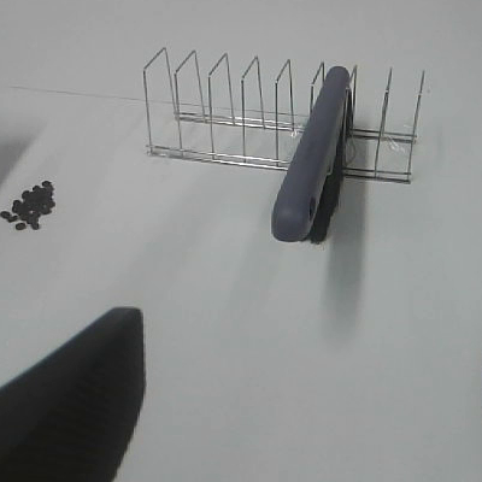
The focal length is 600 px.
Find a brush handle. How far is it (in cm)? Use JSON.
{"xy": [297, 204], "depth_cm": 41.2}
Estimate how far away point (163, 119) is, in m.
0.738
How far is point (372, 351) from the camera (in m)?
0.480
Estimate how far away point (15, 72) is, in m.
0.819
